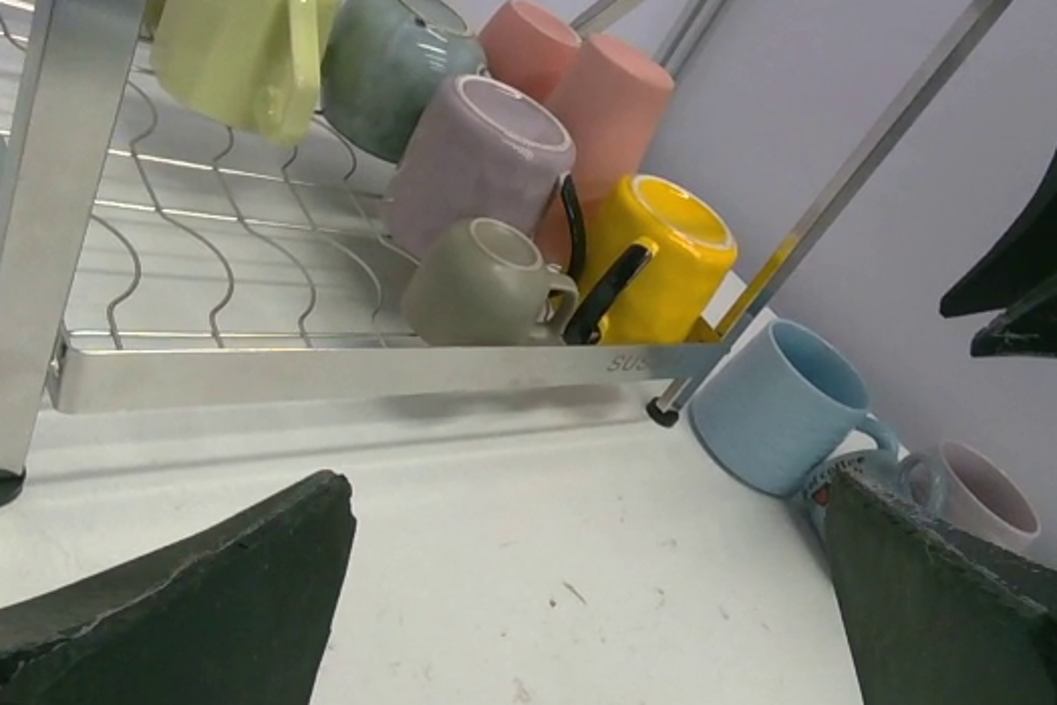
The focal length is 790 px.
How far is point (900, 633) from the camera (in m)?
0.11
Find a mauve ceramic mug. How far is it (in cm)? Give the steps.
Location: (490, 154)
Endpoints: (410, 141), (540, 215)
Span in the image = sqrt((540 - 410)^2 + (215 - 141)^2) = 150 px
Real span ≈ 7.9 cm
Depth = focal length * real span / span in the image = 790 * 7.9 / 150 = 41.6 cm
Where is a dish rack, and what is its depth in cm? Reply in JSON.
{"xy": [190, 264], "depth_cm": 40.2}
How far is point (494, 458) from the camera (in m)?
0.42
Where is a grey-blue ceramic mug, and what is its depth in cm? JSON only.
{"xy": [784, 403], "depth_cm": 51.5}
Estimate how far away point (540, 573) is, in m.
0.38
